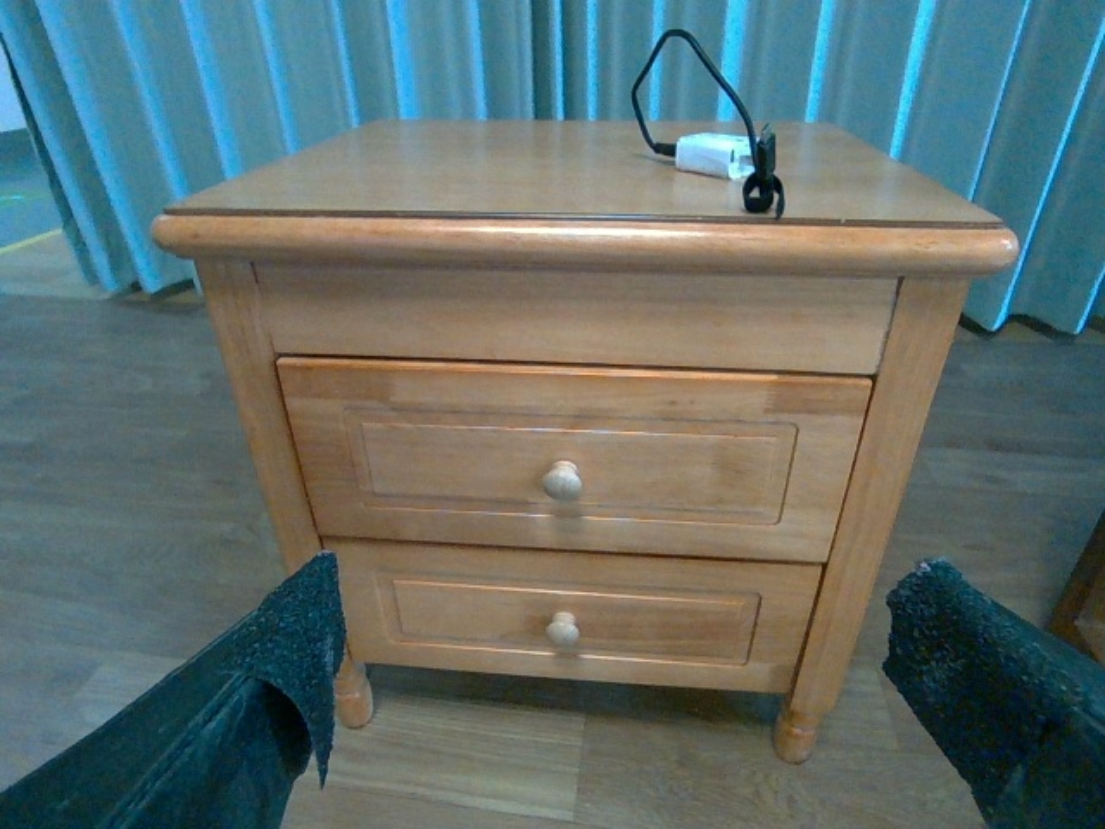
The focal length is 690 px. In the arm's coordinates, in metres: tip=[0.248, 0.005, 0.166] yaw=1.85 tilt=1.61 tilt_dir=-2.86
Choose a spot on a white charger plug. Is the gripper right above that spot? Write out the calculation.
White charger plug: pixel (713, 156)
Where the gripper would land: below the image
Offset right in the image ≈ 0.098 m
Offset up in the image ≈ 0.407 m
Image right, in the arm's axes = (cos(yaw), sin(yaw)) = (cos(1.85), sin(1.85)) = (-0.276, 0.961)
Image up, in the arm's axes = (-sin(yaw), cos(yaw)) = (-0.961, -0.276)
Move = offset right × image right + offset up × image up = 0.098 × (-0.276, 0.961) + 0.407 × (-0.961, -0.276) = (-0.418, -0.018) m
New position = tip + move = (0.248, 0.005) + (-0.418, -0.018) = (-0.170, -0.013) m
Length of the move = √((-0.418)² + (-0.018)²) = 0.418 m
Lined up (within 0.02 m)? 0.418 ≥ 0.02, so no
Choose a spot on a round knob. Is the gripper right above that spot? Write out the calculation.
Round knob: pixel (561, 482)
Where the gripper would land: below the image
Offset right in the image ≈ -0.009 m
Offset up in the image ≈ 0.297 m
Image right, in the arm's axes = (cos(yaw), sin(yaw)) = (cos(1.85), sin(1.85)) = (-0.276, 0.961)
Image up, in the arm's axes = (-sin(yaw), cos(yaw)) = (-0.961, -0.276)
Move = offset right × image right + offset up × image up = -0.009 × (-0.276, 0.961) + 0.297 × (-0.961, -0.276) = (-0.283, -0.091) m
New position = tip + move = (0.248, 0.005) + (-0.283, -0.091) = (-0.035, -0.086) m
Length of the move = √((-0.283)² + (-0.091)²) = 0.297 m
Lined up (within 0.02 m)? 0.297 ≥ 0.02, so no
